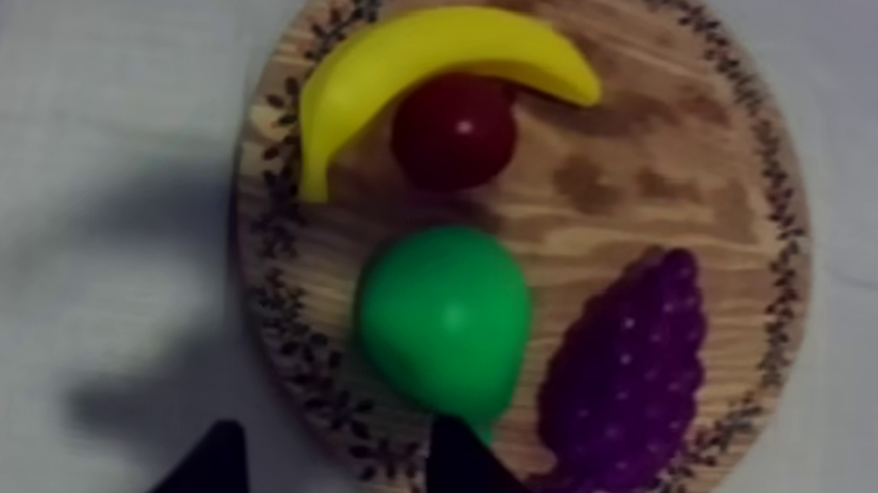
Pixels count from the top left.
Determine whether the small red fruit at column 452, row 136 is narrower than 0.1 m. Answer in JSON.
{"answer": true}
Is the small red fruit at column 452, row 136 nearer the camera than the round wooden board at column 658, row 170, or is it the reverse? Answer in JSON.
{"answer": "small red fruit"}
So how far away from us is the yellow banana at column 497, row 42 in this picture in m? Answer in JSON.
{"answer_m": 0.254}
